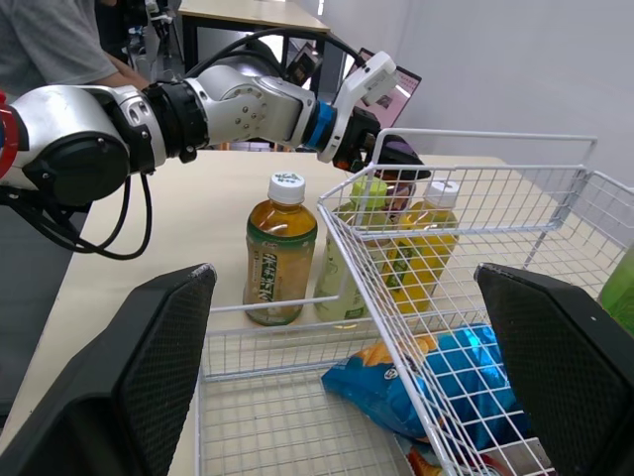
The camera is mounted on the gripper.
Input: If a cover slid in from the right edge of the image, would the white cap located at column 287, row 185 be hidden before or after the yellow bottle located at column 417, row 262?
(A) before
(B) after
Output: B
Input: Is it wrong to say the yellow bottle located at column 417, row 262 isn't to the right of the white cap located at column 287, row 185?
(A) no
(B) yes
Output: B
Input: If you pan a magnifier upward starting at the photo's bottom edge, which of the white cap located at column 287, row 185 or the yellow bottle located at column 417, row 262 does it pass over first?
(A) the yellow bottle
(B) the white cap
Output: A
